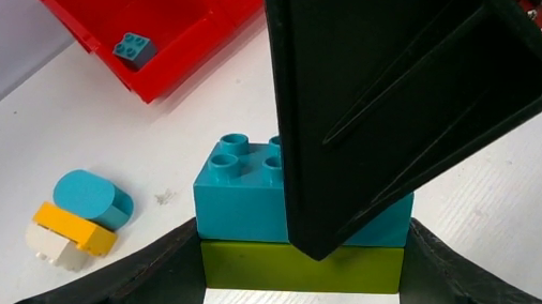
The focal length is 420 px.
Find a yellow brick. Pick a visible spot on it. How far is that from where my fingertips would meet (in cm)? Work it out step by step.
Where the fingertips would meet: pixel (298, 228), depth ≈ 14.9 cm
Yellow brick: pixel (93, 239), depth ≈ 34.8 cm
Forward = object depth - fingertip depth = 34.8 - 14.9 = 19.9 cm
Right of the fingertips ≈ -17.9 cm
Down from the fingertips ≈ 3.2 cm
Straight-line distance = sqrt(forward^2 + right^2 + down^2) = sqrt(19.9^2 + (-17.9)^2 + 3.2^2) = 27.0 cm
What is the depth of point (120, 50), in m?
0.442
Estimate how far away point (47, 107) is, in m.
0.457
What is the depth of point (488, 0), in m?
0.072
